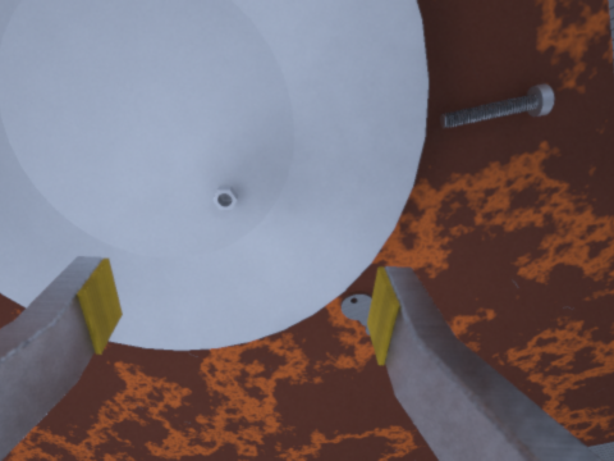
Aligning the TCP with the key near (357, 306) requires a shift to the right.
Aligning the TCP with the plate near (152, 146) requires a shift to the left.
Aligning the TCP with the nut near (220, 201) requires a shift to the left.
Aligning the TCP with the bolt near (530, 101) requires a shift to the right.
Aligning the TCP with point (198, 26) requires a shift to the left.
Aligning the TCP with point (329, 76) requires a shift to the right.
